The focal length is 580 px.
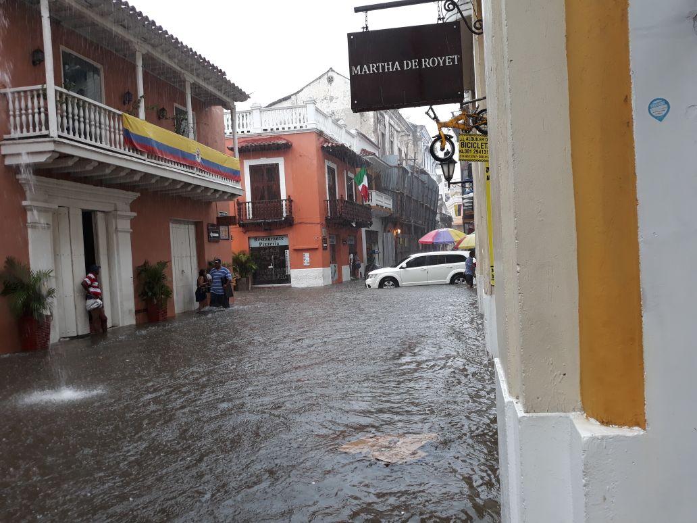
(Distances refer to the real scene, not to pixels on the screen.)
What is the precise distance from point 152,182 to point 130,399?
8.96m

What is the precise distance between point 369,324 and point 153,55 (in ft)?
27.8

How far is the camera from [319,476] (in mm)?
3793

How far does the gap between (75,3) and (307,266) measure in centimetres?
1846

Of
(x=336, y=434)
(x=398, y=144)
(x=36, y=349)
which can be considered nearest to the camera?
(x=336, y=434)

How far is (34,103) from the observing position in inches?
403

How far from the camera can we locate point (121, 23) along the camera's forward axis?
12.5 meters

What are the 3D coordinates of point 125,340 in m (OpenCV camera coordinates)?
(-4.30, 1.52, 11.21)

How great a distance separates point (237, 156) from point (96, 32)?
6.81 meters

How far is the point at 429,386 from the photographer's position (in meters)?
6.09

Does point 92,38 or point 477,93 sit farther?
point 92,38

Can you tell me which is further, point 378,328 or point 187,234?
point 187,234

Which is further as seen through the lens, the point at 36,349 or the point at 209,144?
the point at 209,144

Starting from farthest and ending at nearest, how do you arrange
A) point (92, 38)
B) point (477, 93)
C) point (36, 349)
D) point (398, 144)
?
1. point (398, 144)
2. point (92, 38)
3. point (36, 349)
4. point (477, 93)

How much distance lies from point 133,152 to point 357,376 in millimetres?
8546

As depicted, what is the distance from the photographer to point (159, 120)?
51.5ft

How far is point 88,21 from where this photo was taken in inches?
472

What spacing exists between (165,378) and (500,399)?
5.49 m

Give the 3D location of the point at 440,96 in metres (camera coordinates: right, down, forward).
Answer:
(1.01, -1.80, 6.34)

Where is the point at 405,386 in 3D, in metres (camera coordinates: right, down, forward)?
(0.61, 1.32, 6.18)

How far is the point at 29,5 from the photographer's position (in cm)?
1098

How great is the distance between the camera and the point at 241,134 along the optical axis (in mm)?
27984

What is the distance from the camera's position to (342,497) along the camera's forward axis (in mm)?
3477
